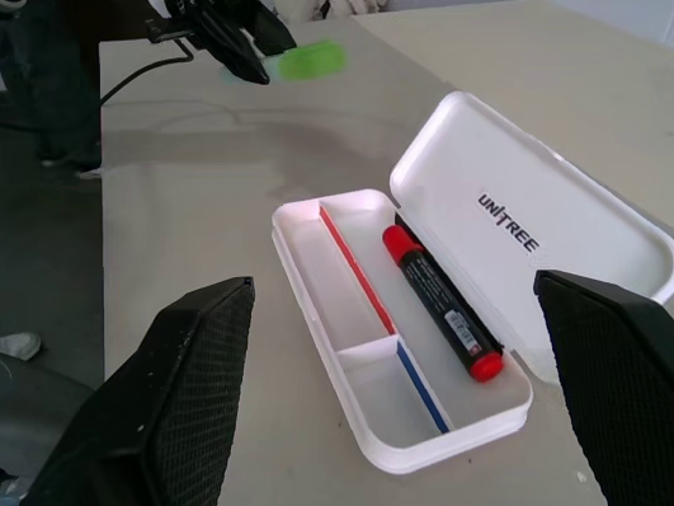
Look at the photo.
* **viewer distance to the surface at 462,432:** 0.229 m
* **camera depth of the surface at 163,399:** 0.063 m
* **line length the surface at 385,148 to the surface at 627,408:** 0.410 m
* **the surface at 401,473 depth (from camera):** 0.228 m
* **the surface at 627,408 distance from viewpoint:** 0.068 m
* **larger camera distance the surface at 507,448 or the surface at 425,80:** the surface at 425,80
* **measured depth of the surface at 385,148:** 0.460 m
